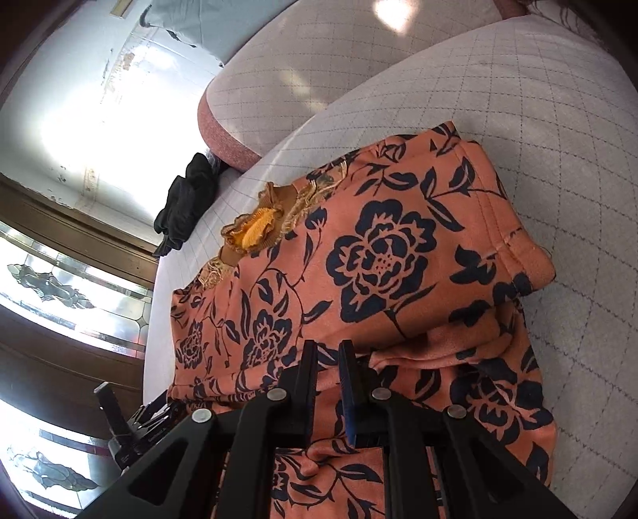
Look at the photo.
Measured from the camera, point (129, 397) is 0.79 m away.
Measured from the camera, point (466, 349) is 0.10 m away.
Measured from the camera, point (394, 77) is 0.26 m away.
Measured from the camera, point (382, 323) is 0.13 m away.
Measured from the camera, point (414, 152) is 0.16 m away.
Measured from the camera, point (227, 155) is 0.50 m away.
